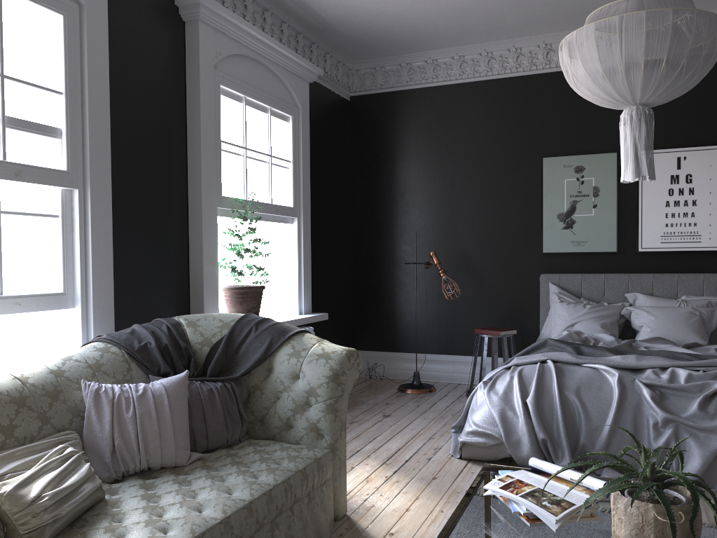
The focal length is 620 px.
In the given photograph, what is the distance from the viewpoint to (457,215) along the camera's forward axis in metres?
7.31

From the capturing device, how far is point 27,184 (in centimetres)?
350

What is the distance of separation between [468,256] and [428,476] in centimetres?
359

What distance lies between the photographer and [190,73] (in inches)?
189

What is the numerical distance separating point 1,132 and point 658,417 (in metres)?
4.24

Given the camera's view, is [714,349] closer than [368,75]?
Yes

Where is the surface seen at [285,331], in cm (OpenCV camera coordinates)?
(-44, 30, 373)

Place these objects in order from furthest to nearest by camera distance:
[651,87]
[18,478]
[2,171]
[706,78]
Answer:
[706,78] → [2,171] → [651,87] → [18,478]

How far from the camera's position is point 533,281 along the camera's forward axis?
23.0 feet

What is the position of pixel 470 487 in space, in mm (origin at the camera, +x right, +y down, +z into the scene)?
(437, 803, 2417)

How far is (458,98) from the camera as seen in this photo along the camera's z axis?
7.27m

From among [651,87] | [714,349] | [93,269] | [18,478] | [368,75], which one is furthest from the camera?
[368,75]

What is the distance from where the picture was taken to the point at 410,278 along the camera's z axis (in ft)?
24.8

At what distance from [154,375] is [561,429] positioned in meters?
2.60

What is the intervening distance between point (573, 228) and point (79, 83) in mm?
5081

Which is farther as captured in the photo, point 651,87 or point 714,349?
point 714,349

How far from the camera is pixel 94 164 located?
3815 mm

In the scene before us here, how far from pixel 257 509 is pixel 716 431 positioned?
286 cm

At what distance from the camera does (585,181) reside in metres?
6.71

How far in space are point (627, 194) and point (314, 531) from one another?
202 inches

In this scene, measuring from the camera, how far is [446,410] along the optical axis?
19.8 feet

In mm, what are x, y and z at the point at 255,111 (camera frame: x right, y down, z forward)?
(-927, -1533, 5612)

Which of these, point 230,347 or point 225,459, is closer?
point 225,459
